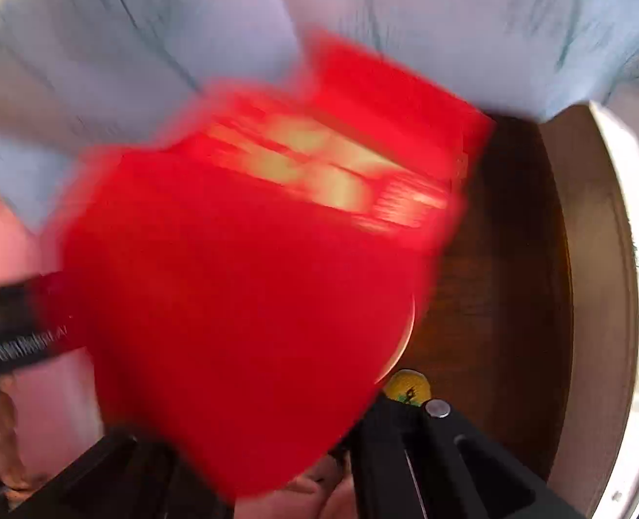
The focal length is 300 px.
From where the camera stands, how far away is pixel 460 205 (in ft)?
2.060

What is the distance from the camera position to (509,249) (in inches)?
22.99

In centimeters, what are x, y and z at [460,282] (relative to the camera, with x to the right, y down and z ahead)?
(30.3, 5.3, 59.8)

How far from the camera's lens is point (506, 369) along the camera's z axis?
53.4 cm

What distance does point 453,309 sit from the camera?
0.589m

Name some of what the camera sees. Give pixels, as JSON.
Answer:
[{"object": "blurred red packet", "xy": [251, 287]}]

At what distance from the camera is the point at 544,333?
523 millimetres

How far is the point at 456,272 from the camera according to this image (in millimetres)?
604

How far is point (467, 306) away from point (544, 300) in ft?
0.663

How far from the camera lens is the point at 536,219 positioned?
57.7 centimetres

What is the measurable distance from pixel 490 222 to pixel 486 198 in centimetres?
5.7

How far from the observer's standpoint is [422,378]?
0.561m

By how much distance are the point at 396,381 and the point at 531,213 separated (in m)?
0.496

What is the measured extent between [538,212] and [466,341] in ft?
1.153

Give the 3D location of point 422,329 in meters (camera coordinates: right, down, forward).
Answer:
(0.217, 0.147, 0.594)
